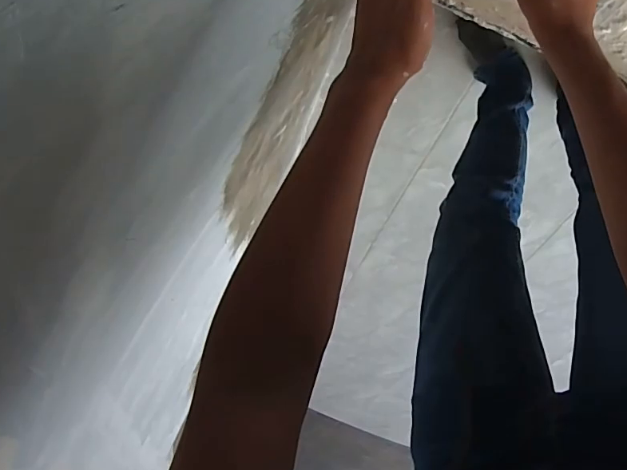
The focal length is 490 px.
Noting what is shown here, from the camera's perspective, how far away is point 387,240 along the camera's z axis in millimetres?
1431

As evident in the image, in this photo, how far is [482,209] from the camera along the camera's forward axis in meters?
0.634

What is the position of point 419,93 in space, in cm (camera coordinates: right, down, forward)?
(23.5, -31.9, 105.5)

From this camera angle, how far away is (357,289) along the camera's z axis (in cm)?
166.8

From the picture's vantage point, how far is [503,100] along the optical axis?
32.23 inches

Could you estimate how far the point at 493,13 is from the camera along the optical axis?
0.400 meters

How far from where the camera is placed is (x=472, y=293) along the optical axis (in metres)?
0.581

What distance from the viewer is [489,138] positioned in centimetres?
76.8

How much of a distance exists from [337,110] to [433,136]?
835 mm

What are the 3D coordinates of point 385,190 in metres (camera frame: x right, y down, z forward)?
(0.188, -0.117, 1.267)

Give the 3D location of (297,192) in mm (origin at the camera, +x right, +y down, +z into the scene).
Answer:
(-11, -28, 331)

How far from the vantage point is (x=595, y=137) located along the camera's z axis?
0.301 metres

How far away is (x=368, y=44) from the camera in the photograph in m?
0.329
